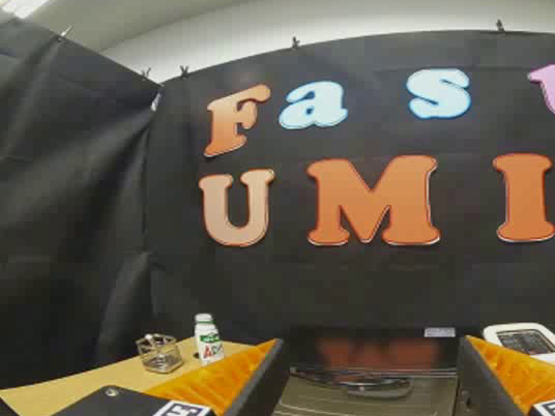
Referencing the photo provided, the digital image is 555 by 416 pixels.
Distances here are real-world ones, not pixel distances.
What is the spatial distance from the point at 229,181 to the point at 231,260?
1.002 ft

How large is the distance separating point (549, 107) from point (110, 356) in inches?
73.45

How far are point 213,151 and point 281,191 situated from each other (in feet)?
1.157

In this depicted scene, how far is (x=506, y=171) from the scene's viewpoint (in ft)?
2.443

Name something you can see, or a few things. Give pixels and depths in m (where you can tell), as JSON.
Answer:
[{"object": "small white bottle", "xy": [205, 339], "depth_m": 0.753}, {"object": "little wire basket", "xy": [158, 352]}, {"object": "dark toaster oven", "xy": [370, 389]}]

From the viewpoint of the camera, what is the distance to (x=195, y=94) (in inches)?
53.08

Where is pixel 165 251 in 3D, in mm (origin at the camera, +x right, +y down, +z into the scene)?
(-458, 189, 1300)

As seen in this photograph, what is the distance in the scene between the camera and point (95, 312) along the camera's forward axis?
117.8cm

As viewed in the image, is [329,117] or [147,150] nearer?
[329,117]

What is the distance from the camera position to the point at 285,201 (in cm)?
105.6

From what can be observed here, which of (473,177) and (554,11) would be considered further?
(554,11)

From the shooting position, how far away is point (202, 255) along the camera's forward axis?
120.1 cm

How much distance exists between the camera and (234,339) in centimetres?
110.2

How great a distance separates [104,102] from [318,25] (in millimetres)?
1335

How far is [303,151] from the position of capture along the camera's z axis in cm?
104.9

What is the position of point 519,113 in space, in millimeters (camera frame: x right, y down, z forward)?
(654, -328, 742)

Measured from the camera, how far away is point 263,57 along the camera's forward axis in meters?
1.204

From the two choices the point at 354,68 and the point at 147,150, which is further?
the point at 147,150
